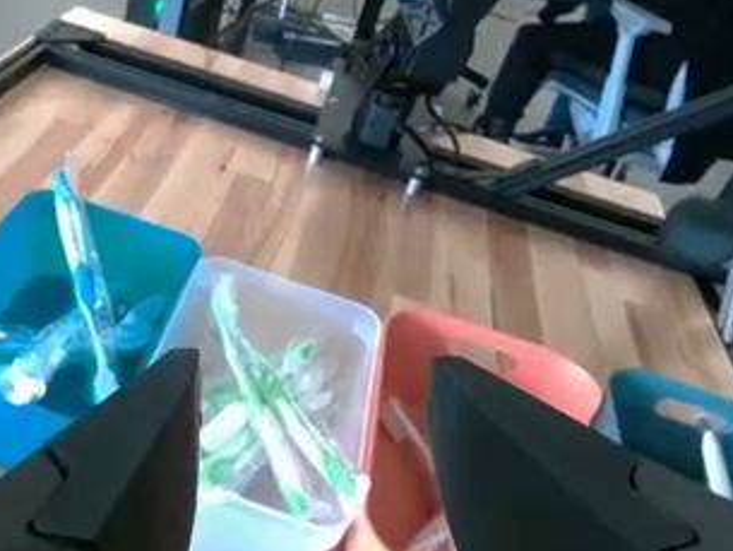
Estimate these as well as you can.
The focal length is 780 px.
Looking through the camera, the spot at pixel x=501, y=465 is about 8.6 centimeters away.
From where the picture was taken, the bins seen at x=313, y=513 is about 37.1 centimeters away.
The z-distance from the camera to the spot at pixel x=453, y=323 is 51.7 centimeters.
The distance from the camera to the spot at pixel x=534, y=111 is 232.8 centimeters.
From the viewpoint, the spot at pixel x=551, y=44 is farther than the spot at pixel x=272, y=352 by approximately 172.8 centimeters.
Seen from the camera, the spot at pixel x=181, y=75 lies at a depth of 83.4 centimeters.
